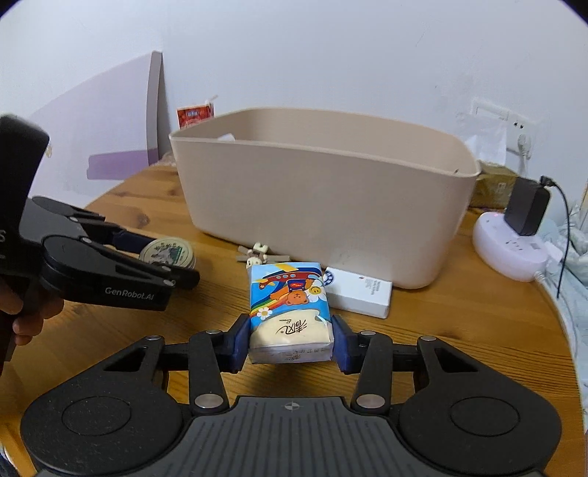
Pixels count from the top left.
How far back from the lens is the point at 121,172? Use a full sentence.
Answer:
The camera is separated from the point at 121,172 by 704 mm.
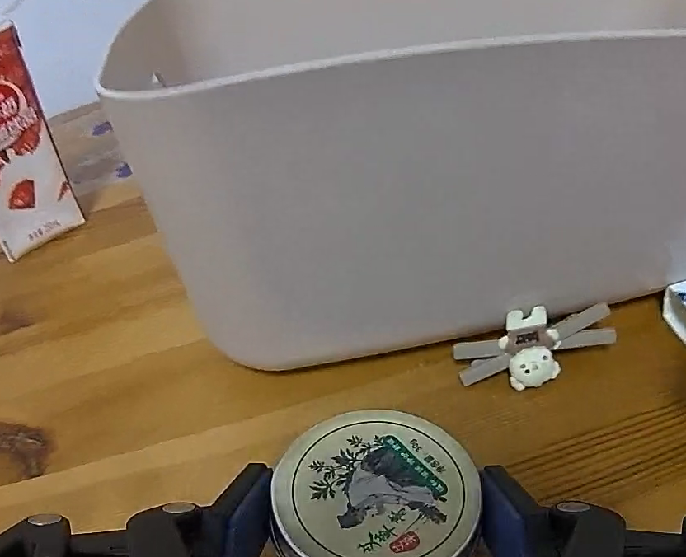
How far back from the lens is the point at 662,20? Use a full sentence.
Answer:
The camera is separated from the point at 662,20 by 315 mm.
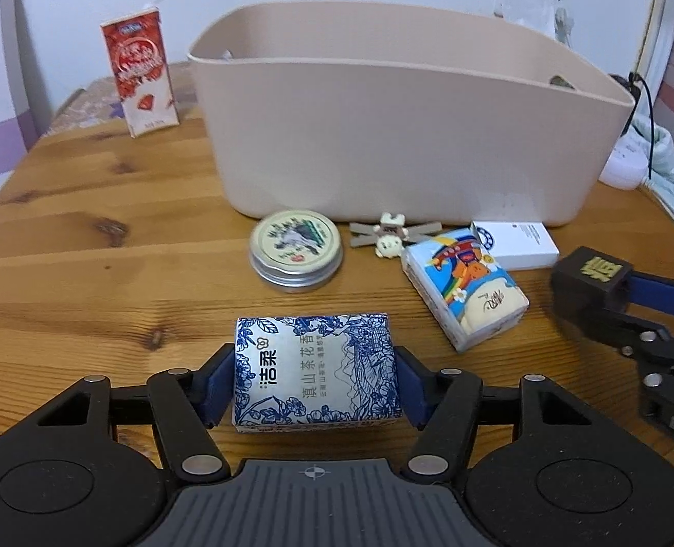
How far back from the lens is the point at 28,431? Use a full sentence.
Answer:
The camera is separated from the point at 28,431 by 56 mm.
